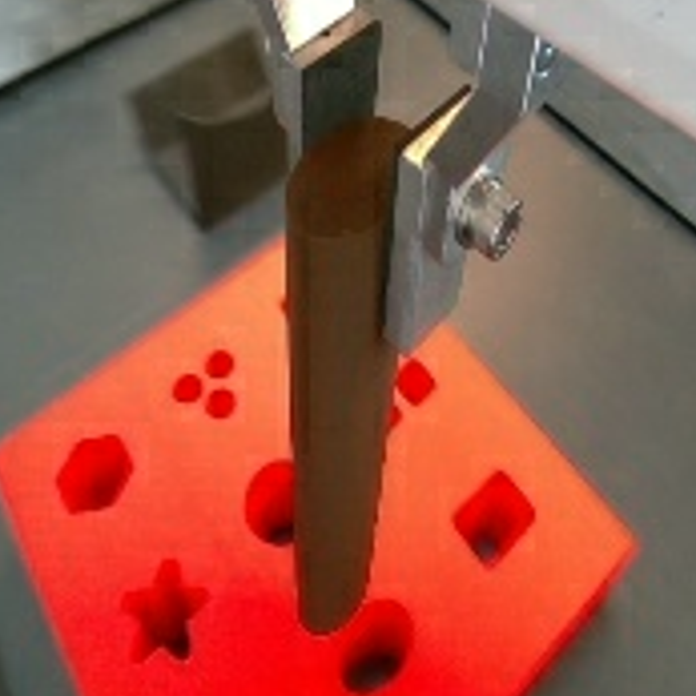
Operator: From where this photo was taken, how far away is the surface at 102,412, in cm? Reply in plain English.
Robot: The camera is separated from the surface at 102,412 by 32.4 cm.
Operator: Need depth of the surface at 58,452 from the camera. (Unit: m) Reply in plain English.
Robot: Along the camera's viewing axis, the surface at 58,452 is 0.311 m out.
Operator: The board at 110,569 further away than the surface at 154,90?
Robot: no
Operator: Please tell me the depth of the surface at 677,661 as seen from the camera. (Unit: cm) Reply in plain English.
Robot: Seen from the camera, the surface at 677,661 lies at a depth of 31.3 cm.
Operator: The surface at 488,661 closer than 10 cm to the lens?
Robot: no
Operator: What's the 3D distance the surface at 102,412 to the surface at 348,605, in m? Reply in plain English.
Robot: Measured point to point, the surface at 102,412 and the surface at 348,605 are 0.169 m apart.
